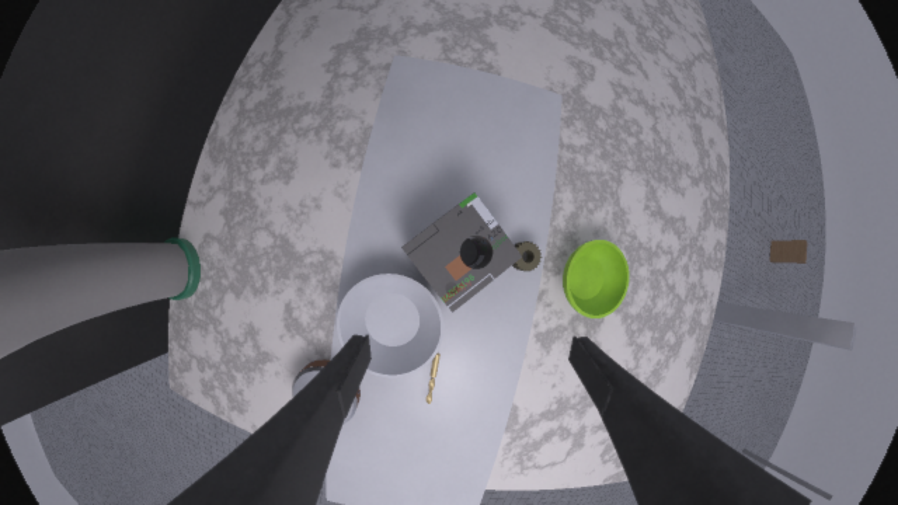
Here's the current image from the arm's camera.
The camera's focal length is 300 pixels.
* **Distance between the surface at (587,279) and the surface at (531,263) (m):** 0.097 m
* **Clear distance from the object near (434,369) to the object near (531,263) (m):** 0.140 m
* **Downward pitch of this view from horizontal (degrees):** 84°
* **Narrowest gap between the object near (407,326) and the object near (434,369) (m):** 0.023 m
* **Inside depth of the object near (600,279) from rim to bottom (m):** 0.032 m
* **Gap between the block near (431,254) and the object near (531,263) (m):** 0.009 m
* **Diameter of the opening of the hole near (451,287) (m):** 0.011 m
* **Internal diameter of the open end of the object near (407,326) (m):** 0.111 m
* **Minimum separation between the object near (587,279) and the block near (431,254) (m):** 0.076 m
